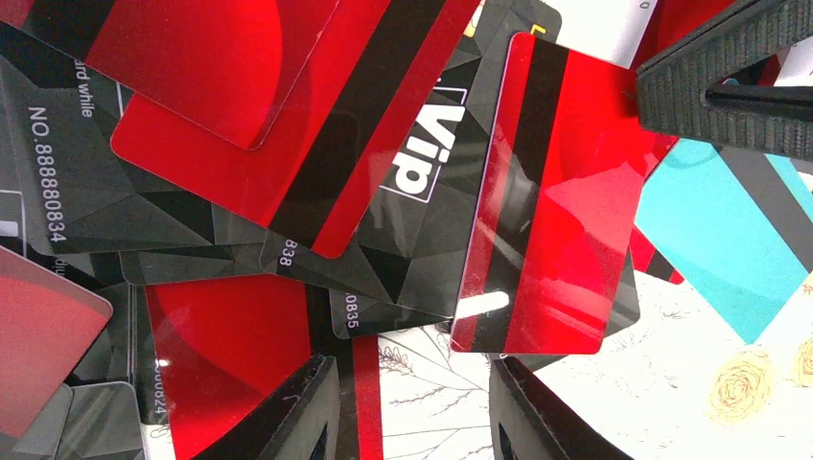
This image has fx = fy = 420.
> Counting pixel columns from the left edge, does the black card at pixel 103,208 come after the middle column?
no
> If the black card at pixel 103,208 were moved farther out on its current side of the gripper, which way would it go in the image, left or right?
left
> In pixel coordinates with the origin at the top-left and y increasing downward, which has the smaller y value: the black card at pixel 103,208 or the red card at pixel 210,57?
the red card
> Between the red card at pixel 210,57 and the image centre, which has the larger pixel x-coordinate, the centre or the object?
the centre
